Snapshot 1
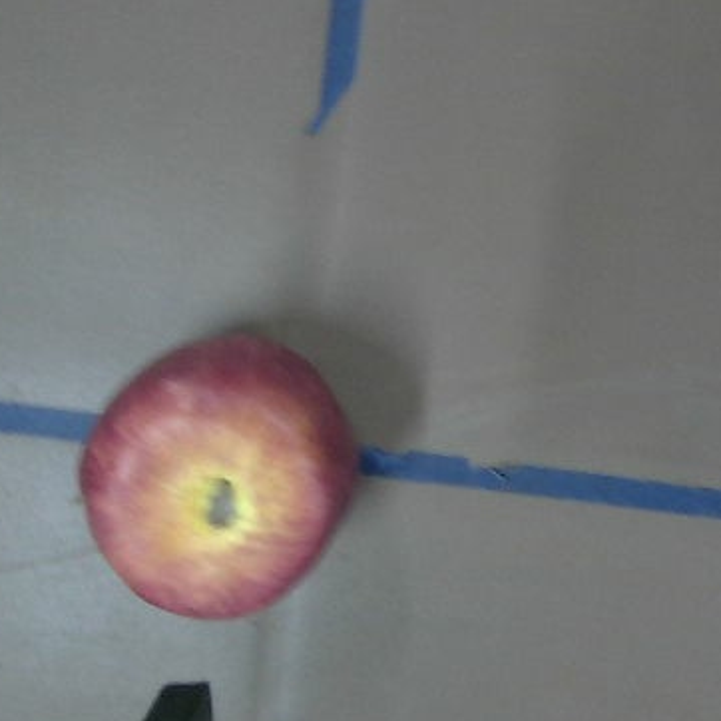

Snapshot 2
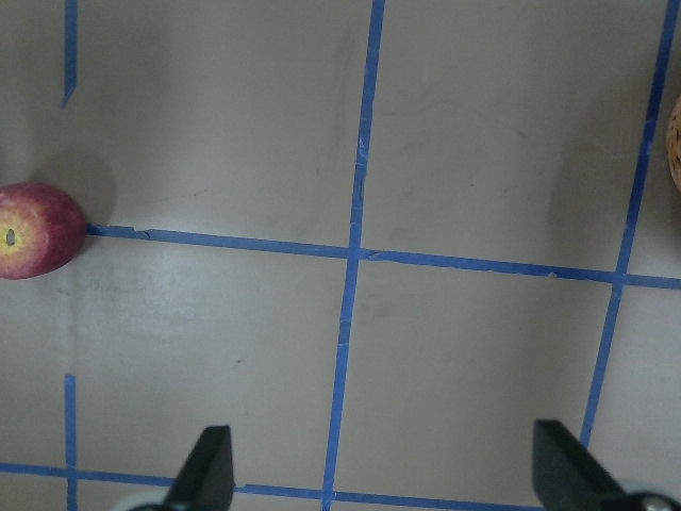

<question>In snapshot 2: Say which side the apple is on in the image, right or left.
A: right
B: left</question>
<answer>B</answer>
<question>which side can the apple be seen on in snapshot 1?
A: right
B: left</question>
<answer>B</answer>
